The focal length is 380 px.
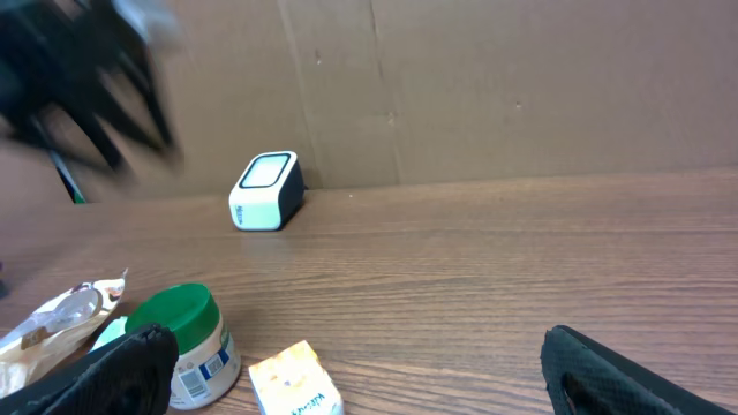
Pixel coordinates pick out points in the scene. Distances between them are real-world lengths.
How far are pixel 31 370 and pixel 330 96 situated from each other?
0.50 meters

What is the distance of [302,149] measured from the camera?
2.237 ft

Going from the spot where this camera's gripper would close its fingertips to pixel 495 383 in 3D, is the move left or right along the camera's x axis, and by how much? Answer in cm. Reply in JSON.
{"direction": "right", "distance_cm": 9.8}

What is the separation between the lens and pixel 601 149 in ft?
1.78

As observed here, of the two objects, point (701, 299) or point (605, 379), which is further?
point (701, 299)

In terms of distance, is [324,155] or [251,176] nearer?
[251,176]

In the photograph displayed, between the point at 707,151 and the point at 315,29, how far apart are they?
58.5 cm

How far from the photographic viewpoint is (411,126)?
0.60m

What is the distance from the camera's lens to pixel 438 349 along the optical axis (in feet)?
1.05

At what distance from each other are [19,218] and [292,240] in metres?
0.81

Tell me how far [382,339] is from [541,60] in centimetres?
42.9

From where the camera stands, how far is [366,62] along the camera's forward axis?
1.897ft

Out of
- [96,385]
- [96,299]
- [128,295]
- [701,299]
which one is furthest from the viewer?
[128,295]

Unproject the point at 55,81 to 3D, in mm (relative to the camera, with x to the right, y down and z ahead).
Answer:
(-163, -65, 194)

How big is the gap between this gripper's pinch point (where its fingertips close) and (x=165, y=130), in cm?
22.0

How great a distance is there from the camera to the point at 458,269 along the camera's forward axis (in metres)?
0.41

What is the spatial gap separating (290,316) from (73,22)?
11.78 inches

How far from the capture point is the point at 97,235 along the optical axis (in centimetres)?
70.0

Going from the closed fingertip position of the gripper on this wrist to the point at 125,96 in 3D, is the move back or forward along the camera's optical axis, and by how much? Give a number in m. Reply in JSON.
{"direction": "forward", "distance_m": 0.125}

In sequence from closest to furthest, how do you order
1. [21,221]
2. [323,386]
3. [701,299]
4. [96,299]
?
[323,386] → [701,299] → [96,299] → [21,221]

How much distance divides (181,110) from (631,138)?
767 mm

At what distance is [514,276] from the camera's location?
1.266 ft

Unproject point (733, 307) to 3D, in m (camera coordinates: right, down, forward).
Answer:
(0.300, 0.083, 0.303)

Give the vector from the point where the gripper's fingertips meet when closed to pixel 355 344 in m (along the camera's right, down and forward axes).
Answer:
(-0.009, 0.092, 0.247)

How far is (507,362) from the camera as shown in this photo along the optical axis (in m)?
0.29

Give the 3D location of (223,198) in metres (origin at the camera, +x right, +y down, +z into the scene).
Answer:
(-0.289, -0.014, 0.757)

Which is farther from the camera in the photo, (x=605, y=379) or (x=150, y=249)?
(x=150, y=249)
